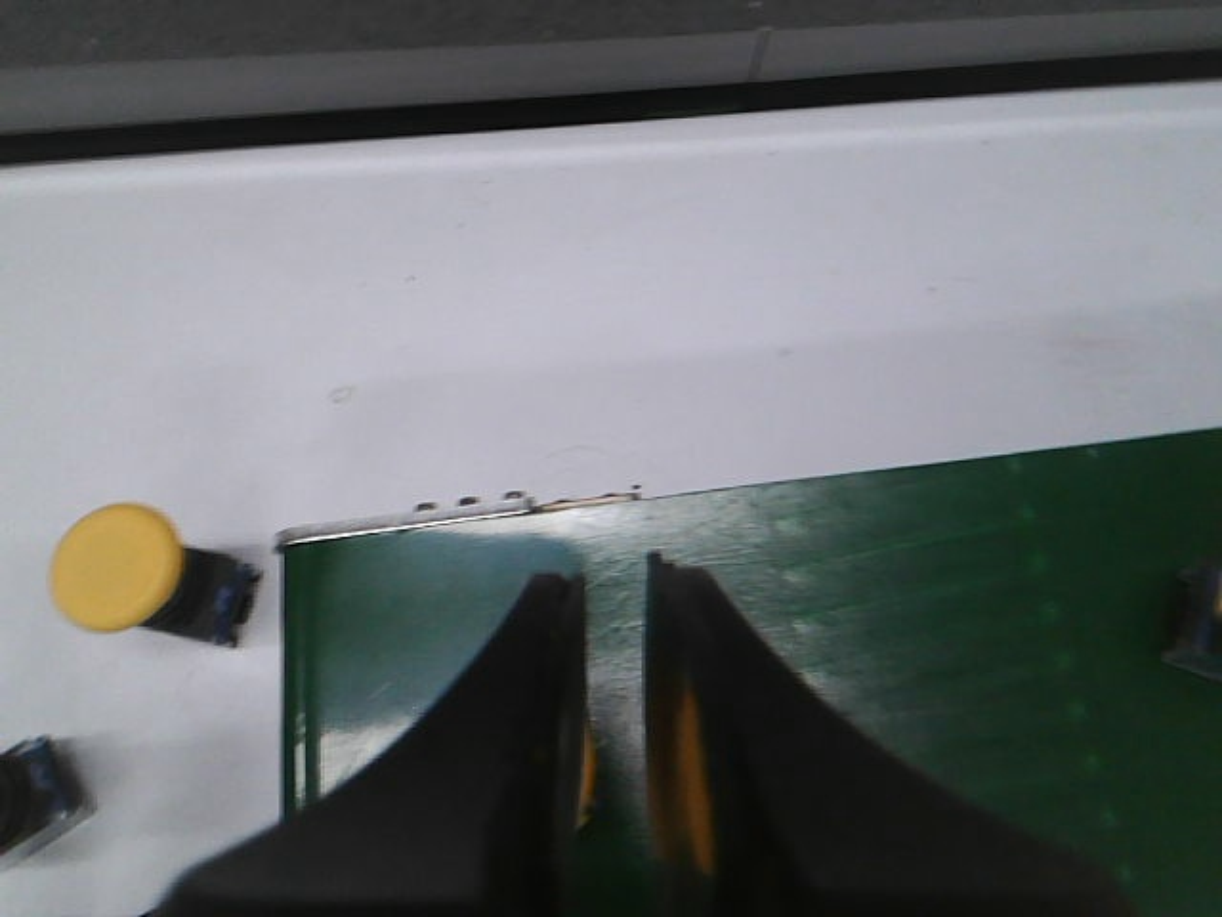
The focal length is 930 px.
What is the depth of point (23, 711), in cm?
33.4
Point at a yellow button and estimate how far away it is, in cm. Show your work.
Pixel: (117, 568)
Edges: (74, 524), (158, 608)
Apparent span = sqrt((158 - 74)**2 + (608 - 524)**2) = 119 px
Real span ~ 3.7 cm
Distance = focal length * real span / apparent span = 930 * 3.7 / 119 = 28.9 cm
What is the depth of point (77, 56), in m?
0.355
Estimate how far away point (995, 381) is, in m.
0.379
